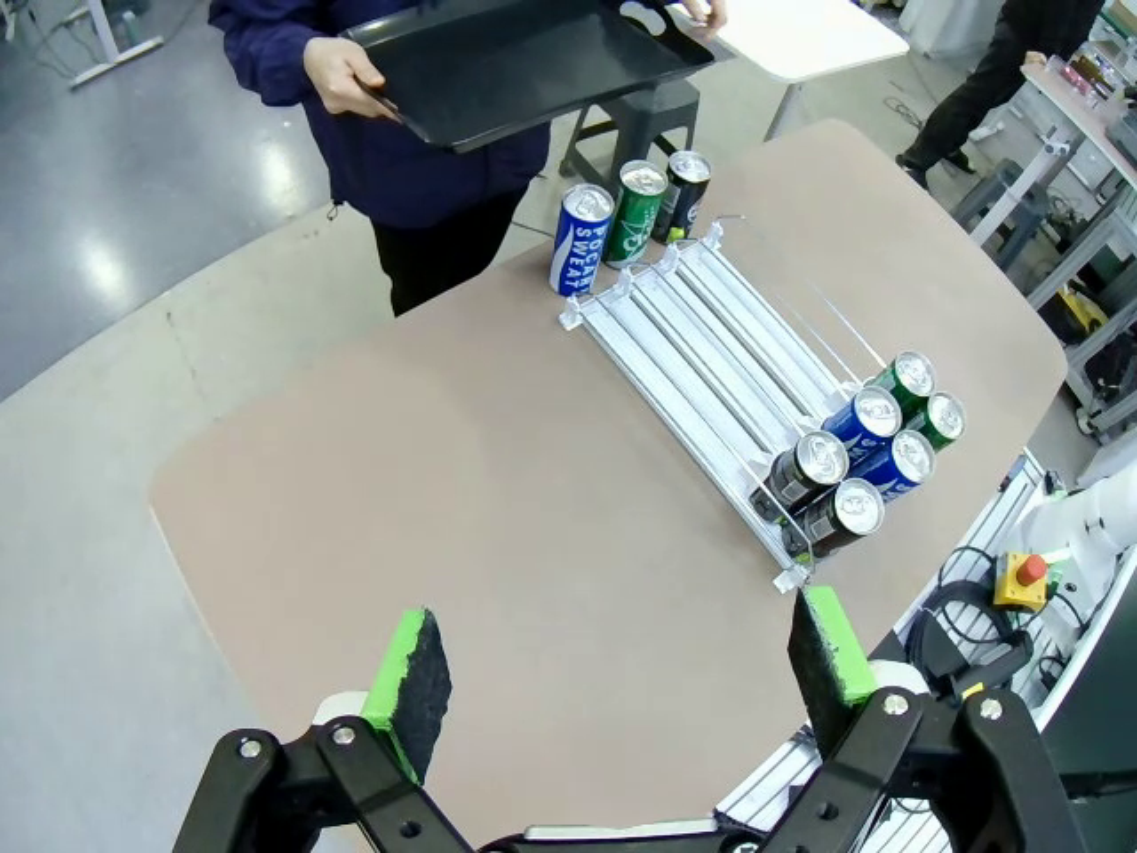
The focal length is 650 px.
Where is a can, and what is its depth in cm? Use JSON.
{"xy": [587, 205], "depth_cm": 61.1}
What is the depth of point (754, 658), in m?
0.585
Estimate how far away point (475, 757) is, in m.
0.515
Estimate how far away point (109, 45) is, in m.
1.859
